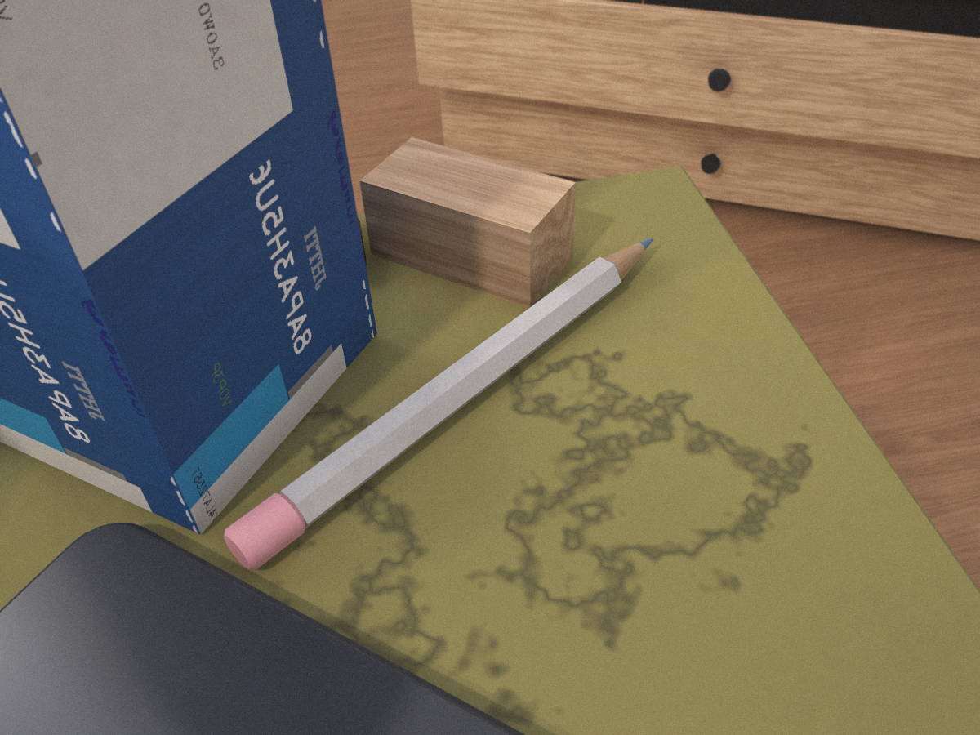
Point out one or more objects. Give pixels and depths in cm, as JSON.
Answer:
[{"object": "pencil", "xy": [420, 413], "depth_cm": 20.7}]

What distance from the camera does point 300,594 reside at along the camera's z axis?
7.27 inches

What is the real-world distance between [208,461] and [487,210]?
0.098 metres

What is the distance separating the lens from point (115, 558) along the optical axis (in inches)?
7.20

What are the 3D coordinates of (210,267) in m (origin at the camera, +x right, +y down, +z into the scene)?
(-0.054, -0.019, 0.172)

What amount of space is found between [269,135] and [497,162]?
91 millimetres

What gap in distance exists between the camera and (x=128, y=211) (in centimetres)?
14.9

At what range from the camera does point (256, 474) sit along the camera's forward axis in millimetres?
208

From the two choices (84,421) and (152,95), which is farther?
(84,421)

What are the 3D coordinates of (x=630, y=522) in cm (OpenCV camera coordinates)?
(3.1, 3.4, 19.5)

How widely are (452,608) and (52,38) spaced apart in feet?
0.404

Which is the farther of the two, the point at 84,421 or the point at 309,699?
the point at 84,421

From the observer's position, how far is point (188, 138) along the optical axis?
15.7cm

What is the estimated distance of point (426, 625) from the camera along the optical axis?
0.178 meters

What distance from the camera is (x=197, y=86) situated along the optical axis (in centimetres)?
15.5

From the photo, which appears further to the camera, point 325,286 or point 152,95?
point 325,286

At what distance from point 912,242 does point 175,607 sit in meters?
1.271

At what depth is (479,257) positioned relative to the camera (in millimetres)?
244
